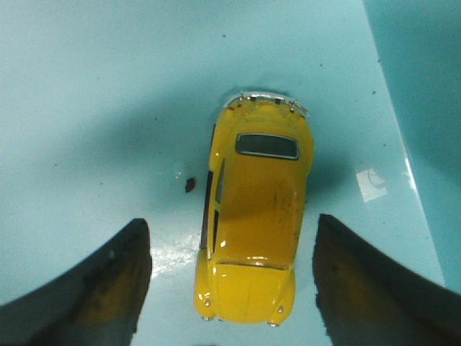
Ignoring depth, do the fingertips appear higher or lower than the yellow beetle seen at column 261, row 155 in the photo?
lower
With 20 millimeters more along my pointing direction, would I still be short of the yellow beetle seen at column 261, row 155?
yep
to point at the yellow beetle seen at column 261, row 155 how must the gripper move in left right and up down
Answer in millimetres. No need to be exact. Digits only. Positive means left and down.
-13, -24
